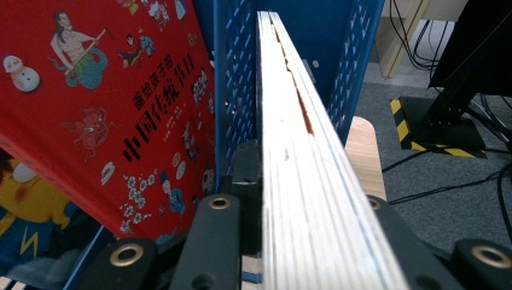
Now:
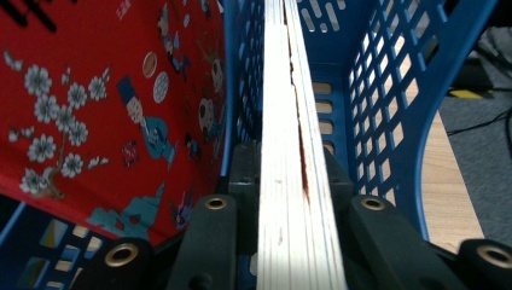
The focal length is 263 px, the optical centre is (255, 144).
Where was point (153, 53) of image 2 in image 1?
[178, 152]
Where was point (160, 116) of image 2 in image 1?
[178, 187]
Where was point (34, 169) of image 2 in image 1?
[124, 220]
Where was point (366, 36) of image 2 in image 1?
hidden
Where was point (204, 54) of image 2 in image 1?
[210, 141]
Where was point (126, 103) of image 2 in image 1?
[162, 183]
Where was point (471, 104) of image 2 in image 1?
[464, 162]
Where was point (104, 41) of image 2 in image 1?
[156, 155]
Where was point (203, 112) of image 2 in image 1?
[206, 179]
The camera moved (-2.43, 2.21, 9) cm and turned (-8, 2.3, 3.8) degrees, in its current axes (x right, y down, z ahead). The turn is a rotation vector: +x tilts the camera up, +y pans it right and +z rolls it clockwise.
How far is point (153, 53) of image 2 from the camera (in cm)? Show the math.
Same point in image 1: (178, 152)
Lens distortion: small
Corrected for the turn = (178, 152) rotated by (8, -2.3, -3.8) degrees = (166, 121)
Shift in y = 121 - 53 = 68 px
Pixels from centre = 121 - 144 = -23 px
Depth = (focal length · move down - pixels from centre · move ahead) / shift = (263 · 2.21 - (-23) · 9) / 68 = (581.23 - (-207)) / 68 = 788.23 / 68 = 11.6 cm
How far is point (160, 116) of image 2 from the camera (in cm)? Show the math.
Same point in image 1: (178, 187)
Lens distortion: small
Corrected for the turn = (178, 187) rotated by (8, -2.3, -3.8) degrees = (169, 156)
Shift in y = 156 - 116 = 40 px
Pixels from centre = 156 - 144 = 12 px
Depth = (focal length · move down - pixels from centre · move ahead) / shift = (263 · 2.21 - 12 · 9) / 40 = (581.23 - 108) / 40 = 473.23 / 40 = 11.8 cm
